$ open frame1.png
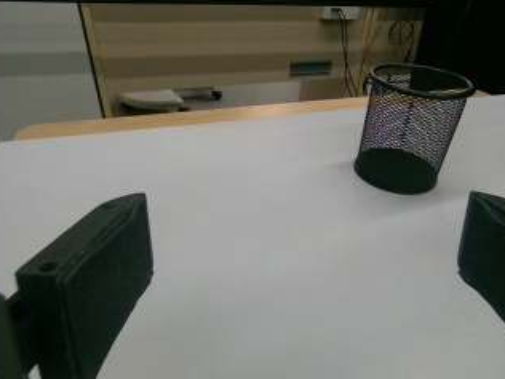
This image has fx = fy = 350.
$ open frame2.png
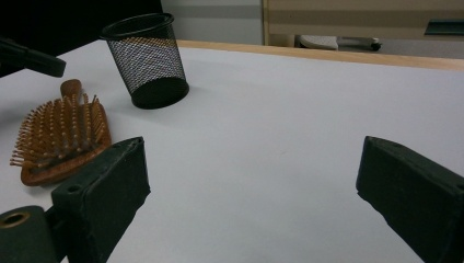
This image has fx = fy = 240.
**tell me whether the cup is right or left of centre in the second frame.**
Left

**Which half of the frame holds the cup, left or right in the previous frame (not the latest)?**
Right

